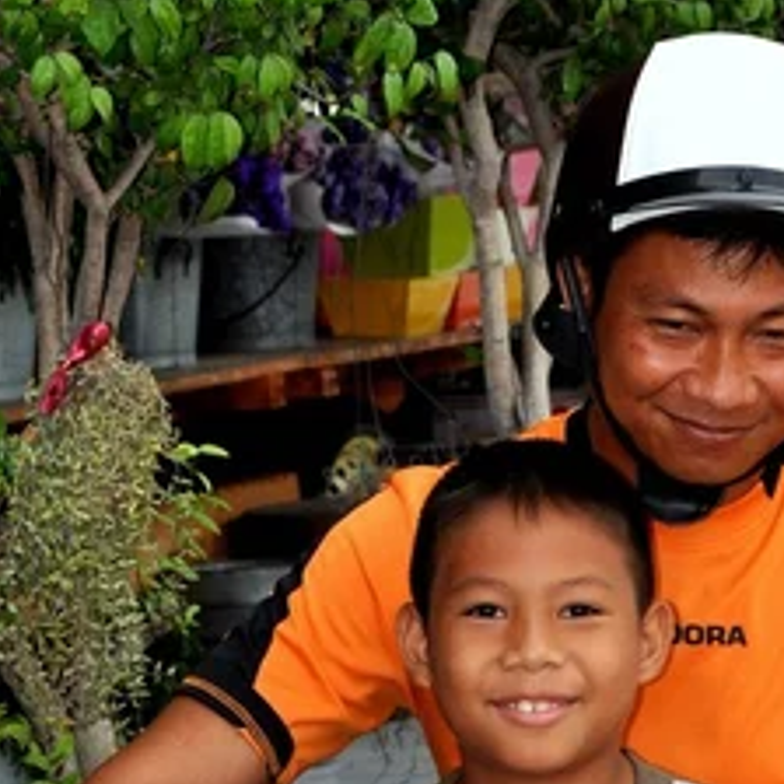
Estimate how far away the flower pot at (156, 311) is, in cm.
879.7
